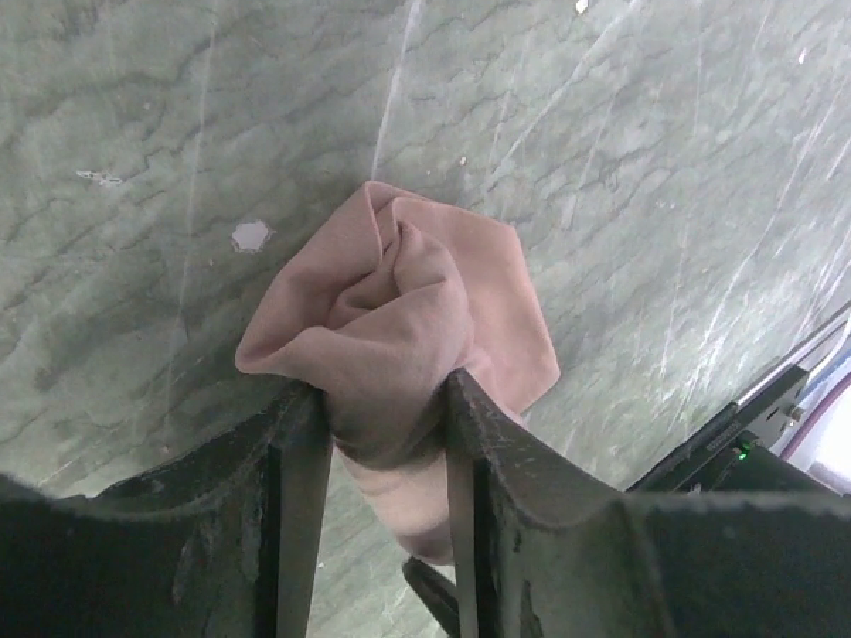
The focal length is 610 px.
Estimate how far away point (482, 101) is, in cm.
14.3
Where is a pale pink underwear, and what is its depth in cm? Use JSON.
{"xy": [408, 285], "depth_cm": 13.8}
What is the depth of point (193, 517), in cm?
5.9
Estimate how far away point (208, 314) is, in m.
0.124
